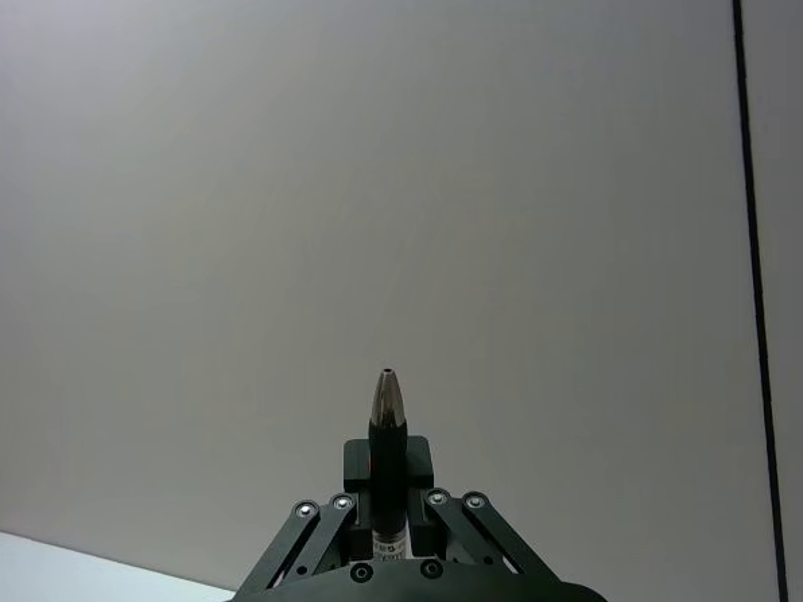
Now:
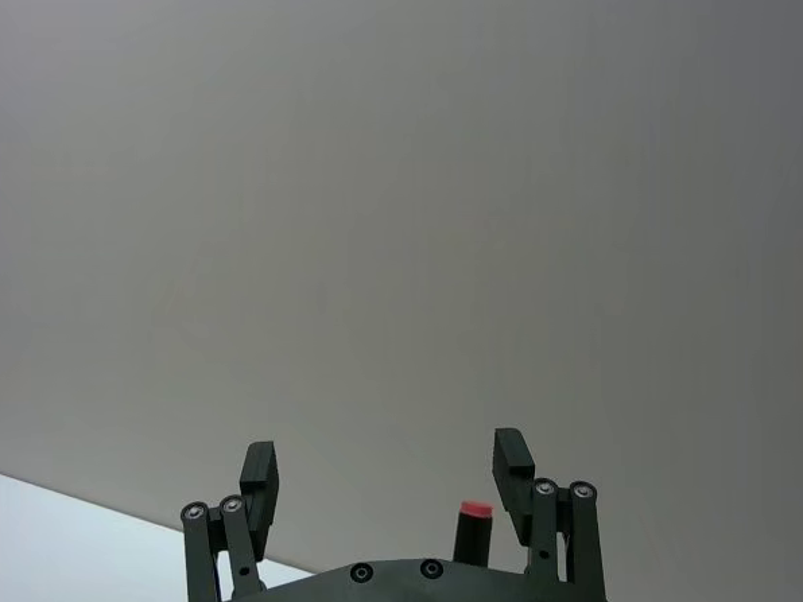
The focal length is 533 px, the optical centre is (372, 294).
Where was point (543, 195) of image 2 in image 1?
[496, 301]
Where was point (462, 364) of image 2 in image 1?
[451, 435]
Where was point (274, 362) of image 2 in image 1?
[301, 441]
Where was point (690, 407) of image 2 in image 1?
[631, 462]
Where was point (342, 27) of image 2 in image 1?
[333, 180]
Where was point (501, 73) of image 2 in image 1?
[454, 211]
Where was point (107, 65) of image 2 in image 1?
[153, 209]
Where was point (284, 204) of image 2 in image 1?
[300, 313]
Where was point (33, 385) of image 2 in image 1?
[100, 469]
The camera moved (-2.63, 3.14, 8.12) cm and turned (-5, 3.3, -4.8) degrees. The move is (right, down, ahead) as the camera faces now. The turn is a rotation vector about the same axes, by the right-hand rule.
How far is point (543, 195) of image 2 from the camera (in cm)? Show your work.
In image 1: (496, 301)
Lens distortion: small
Corrected for the turn = (496, 301) rotated by (5, -3.3, 4.8) degrees = (465, 264)
Shift in x = 465 − 543 = -78 px
Pixels from centre = 465 − 372 = 93 px
Depth = (focal length × move right − pixels from centre × move ahead) ÷ shift = (533 × (-2.63) − 93 × 8.12) ÷ (-78) = (-1401.79 − 755.16) ÷ (-78) = -2156.95 ÷ (-78) = 27.7 cm
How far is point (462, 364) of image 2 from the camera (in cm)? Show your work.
In image 1: (451, 435)
Lens distortion: small
Corrected for the turn = (451, 435) rotated by (5, -3.3, 4.8) degrees = (409, 390)
Shift in x = 409 − 462 = -53 px
Pixels from centre = 409 − 372 = 37 px
Depth = (focal length × move right − pixels from centre × move ahead) ÷ shift = (533 × (-2.63) − 37 × 8.12) ÷ (-53) = (-1401.79 − 300.44) ÷ (-53) = -1702.23 ÷ (-53) = 32.1 cm
